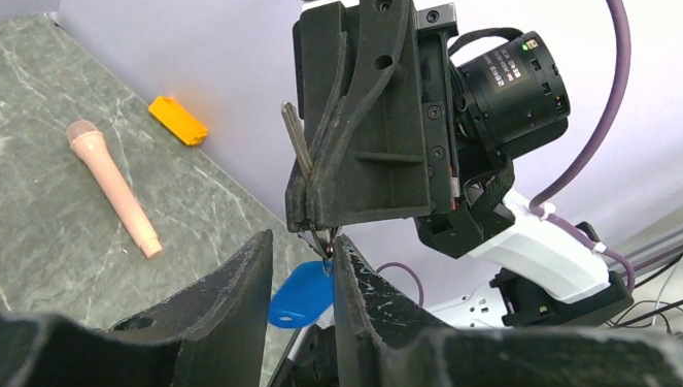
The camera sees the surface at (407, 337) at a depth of 7cm.
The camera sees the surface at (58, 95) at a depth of 69cm.
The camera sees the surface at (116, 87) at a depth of 79cm.
